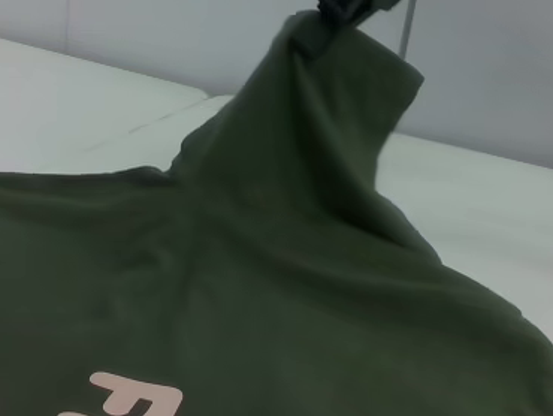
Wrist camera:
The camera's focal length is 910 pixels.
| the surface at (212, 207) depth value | 59.9 cm |
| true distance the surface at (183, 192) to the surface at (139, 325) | 16.1 cm |
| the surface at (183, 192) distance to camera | 61.2 cm |
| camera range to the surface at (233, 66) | 89.7 cm |
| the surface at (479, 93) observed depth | 82.1 cm |
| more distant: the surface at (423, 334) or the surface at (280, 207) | The surface at (280, 207) |
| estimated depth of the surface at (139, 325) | 46.7 cm |
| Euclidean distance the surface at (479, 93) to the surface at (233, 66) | 23.4 cm |
